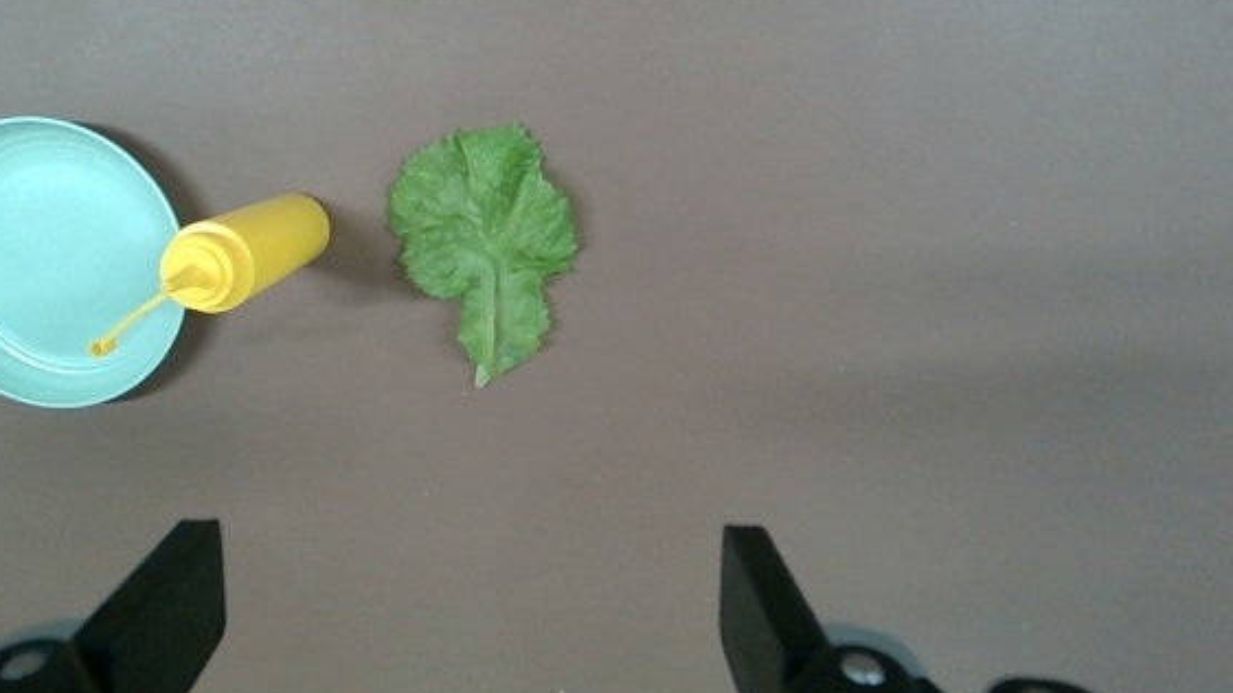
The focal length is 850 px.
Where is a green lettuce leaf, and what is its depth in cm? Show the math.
Position in the image: (485, 233)
Edges: (437, 141), (541, 341)
Size in pixels = sqrt((541 - 437)^2 + (341 - 141)^2) = 225 px
Real size: about 14.7 cm
Distance from the camera = focal length * real size / size in pixels = 850 * 14.7 / 225 = 55.5 cm
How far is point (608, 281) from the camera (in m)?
0.56
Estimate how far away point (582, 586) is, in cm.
59.7
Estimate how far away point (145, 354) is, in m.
0.58
